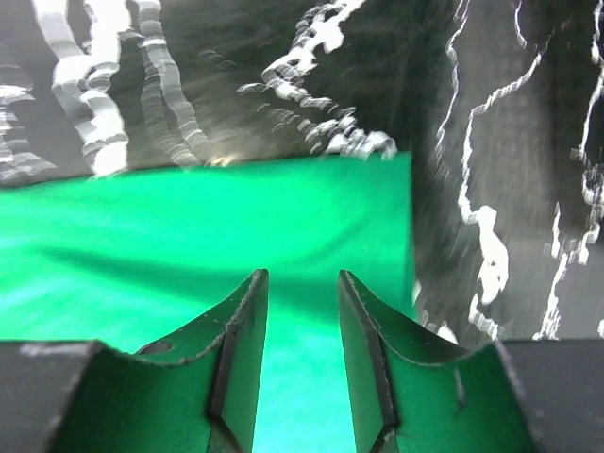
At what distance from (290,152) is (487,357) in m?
0.157

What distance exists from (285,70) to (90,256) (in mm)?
161

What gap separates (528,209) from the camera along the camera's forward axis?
17.7 centimetres

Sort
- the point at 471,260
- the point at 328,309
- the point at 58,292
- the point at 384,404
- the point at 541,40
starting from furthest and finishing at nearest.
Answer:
the point at 58,292, the point at 328,309, the point at 471,260, the point at 541,40, the point at 384,404

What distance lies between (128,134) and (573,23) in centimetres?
20.5

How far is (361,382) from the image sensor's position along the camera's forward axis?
9.1cm

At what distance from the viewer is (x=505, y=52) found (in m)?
0.151

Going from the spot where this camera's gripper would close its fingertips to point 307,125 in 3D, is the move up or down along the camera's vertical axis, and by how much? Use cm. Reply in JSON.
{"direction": "up", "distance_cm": 7.0}

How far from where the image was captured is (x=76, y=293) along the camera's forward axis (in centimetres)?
24.0

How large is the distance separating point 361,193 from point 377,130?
0.032 m

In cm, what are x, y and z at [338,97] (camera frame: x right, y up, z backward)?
(1.5, 6.1, -16.8)

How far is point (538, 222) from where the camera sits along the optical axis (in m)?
0.179

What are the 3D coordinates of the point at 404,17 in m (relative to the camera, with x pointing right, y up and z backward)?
(0.041, 0.088, -0.151)

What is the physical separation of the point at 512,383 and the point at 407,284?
0.581 ft

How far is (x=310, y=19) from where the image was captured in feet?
0.514

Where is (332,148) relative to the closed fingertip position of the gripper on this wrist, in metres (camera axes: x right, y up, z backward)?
(0.015, 0.059, -0.029)

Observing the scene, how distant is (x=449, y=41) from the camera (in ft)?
0.501

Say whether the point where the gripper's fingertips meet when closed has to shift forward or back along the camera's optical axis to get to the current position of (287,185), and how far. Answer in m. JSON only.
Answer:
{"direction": "forward", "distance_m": 0.041}

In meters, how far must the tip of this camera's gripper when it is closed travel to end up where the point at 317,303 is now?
0.072

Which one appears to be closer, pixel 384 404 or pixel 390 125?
pixel 384 404

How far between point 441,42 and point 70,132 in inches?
7.44

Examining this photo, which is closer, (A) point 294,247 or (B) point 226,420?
(B) point 226,420

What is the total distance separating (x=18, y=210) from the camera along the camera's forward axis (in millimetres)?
216

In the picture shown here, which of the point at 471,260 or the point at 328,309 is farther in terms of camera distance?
the point at 328,309

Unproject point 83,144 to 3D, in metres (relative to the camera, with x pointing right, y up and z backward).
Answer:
(-0.120, 0.046, -0.197)

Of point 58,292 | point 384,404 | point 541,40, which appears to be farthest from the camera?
point 58,292

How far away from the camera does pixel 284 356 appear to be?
0.784ft
